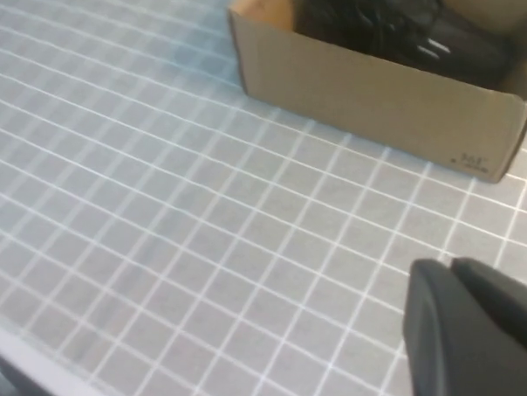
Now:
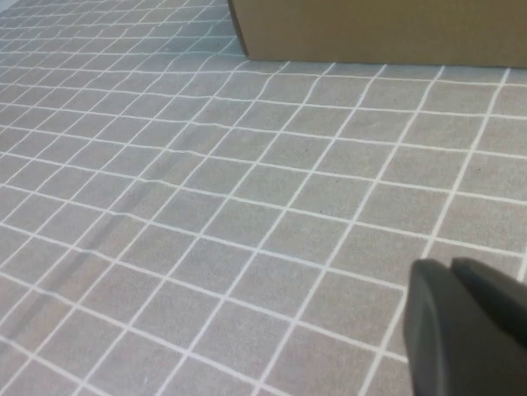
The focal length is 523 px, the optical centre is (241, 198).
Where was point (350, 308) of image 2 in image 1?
[314, 337]
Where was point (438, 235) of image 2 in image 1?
[368, 295]
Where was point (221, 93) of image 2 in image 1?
[225, 128]
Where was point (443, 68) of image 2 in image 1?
[389, 149]
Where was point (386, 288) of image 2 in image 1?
[335, 327]
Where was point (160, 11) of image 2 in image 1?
[162, 0]
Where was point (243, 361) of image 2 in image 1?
[251, 364]
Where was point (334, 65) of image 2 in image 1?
[314, 123]
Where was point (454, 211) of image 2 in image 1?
[379, 279]
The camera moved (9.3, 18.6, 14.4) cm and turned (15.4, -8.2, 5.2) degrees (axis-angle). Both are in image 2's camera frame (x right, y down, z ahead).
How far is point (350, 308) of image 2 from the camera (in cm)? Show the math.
Match in image 1: (314, 337)
Lens distortion: small
Without the rotation = (314, 337) rotated by (-15.4, 8.2, -5.2) degrees = (428, 499)
Shift in y = 499 − 308 = 191 px
Pixels from centre = 499 − 198 = 301 px
Depth = (focal length × move down − pixels from centre × move ahead) ÷ shift = (523 × 18.6 − 301 × 14.4) ÷ 191 = (9727.8 − 4334.4) ÷ 191 = 5393.4 ÷ 191 = 28.2 cm
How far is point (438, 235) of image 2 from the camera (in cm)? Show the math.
Match in image 1: (368, 295)
Lens distortion: small
Without the rotation = (368, 295) rotated by (-15.4, 8.2, -5.2) degrees = (484, 444)
Shift in y = 444 − 235 = 209 px
Pixels from centre = 444 − 198 = 246 px
Depth = (focal length × move down − pixels from centre × move ahead) ÷ shift = (523 × 18.6 − 246 × 14.4) ÷ 209 = (9727.8 − 3542.4) ÷ 209 = 6185.4 ÷ 209 = 29.6 cm
